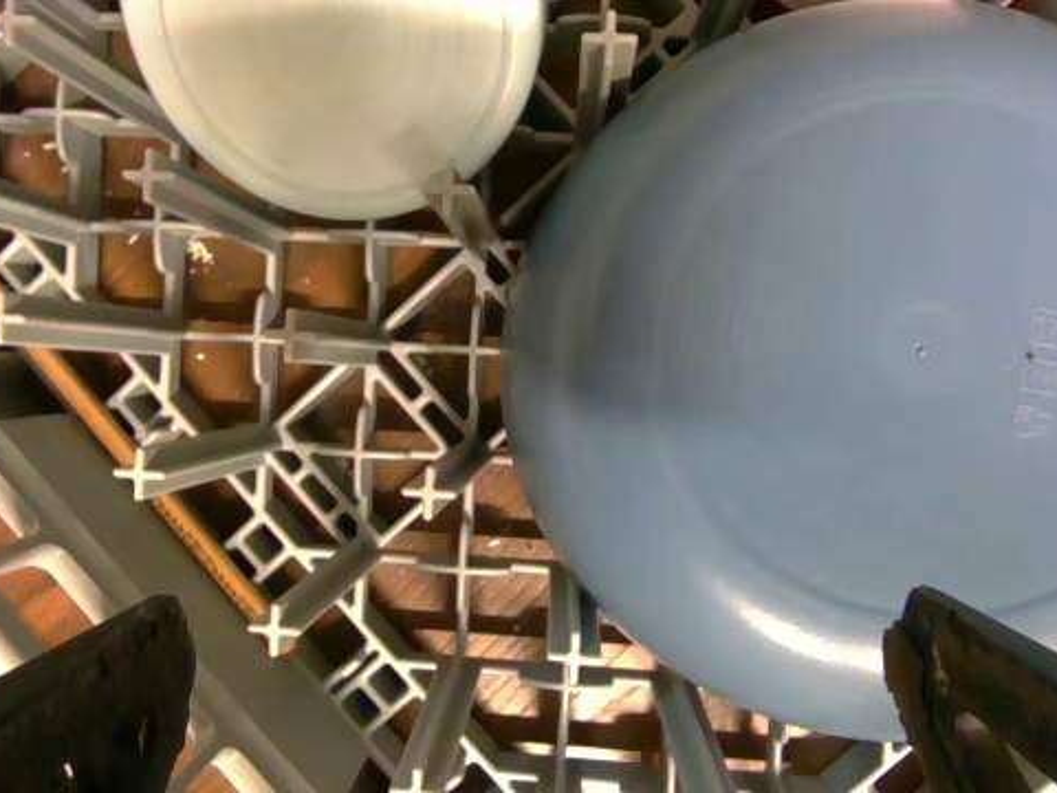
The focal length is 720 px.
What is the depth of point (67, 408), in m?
0.254
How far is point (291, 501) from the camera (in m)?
0.262
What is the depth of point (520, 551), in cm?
26.2
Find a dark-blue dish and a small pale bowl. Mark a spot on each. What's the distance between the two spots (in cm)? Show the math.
Dark-blue dish: pixel (888, 351), depth ≈ 15.6 cm
Small pale bowl: pixel (338, 89), depth ≈ 17.5 cm
Offset across the image ≈ 14.2 cm
Depth offset = 17.5 - 15.6 = 1.9 cm
Distance = sqrt(offset across the image^2 + depth offset^2) = sqrt(14.2^2 + 1.9^2) = 14.3 cm
